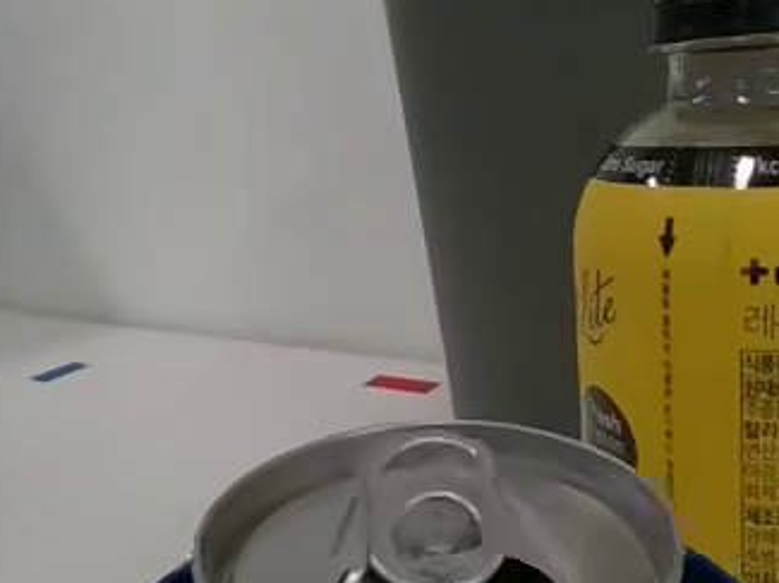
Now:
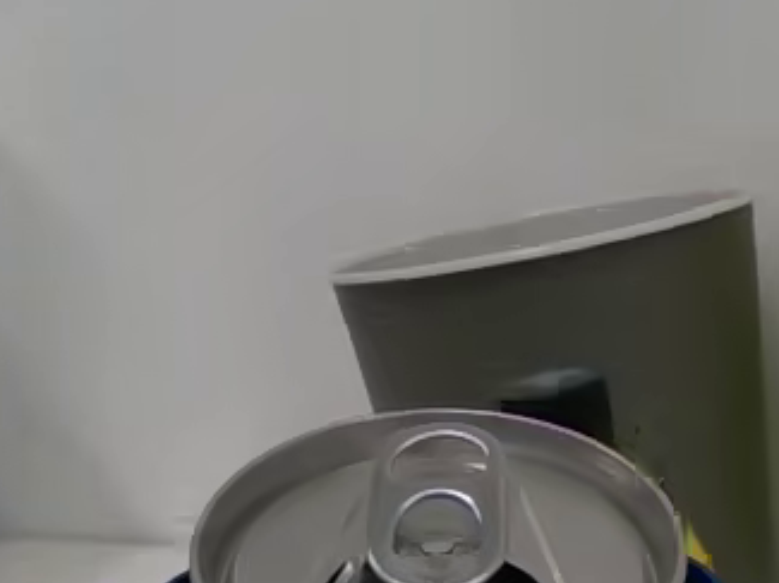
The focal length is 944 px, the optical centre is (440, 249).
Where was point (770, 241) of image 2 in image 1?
out of view
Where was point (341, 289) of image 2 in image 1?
out of view
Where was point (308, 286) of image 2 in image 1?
[328, 37]
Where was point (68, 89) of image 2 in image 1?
out of view
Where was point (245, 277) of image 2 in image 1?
[257, 22]
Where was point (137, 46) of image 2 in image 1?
out of view
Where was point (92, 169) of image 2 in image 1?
out of view
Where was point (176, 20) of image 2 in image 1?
out of view
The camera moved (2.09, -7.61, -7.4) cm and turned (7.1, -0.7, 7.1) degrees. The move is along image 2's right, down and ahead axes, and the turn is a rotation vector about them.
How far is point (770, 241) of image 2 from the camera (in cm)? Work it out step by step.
Match in image 1: out of view, so can't triangulate
Depth by eye ≈ 50.5 cm
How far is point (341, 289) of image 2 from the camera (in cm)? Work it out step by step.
Match in image 1: out of view, so can't triangulate
Depth by eye ≈ 40.5 cm
